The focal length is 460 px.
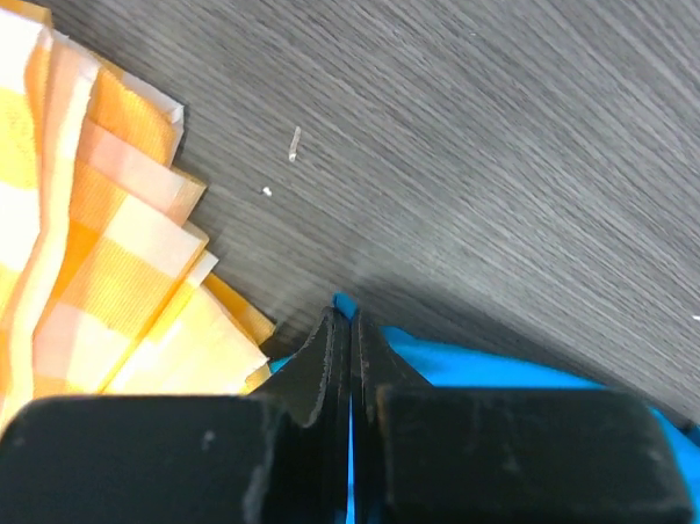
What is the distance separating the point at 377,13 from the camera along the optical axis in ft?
0.430

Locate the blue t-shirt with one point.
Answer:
(344, 304)

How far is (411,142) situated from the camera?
14.7cm

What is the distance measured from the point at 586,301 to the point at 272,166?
0.131 meters

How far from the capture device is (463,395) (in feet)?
0.113

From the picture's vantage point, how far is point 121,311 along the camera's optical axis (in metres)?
0.147

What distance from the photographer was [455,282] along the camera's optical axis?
169 mm

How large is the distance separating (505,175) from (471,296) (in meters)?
0.046

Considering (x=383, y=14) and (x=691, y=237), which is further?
(x=691, y=237)

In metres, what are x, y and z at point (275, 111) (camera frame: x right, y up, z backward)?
(-0.023, 0.046, -0.139)

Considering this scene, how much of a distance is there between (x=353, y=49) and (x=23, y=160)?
0.302 ft

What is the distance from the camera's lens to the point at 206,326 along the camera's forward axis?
15.7cm

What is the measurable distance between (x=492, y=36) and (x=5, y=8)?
0.405 feet

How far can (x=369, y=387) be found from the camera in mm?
82

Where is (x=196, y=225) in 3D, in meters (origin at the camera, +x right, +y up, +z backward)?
(-0.051, 0.012, -0.152)

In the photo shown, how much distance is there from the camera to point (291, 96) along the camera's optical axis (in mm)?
138

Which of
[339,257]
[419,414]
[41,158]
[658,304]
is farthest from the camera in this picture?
[658,304]
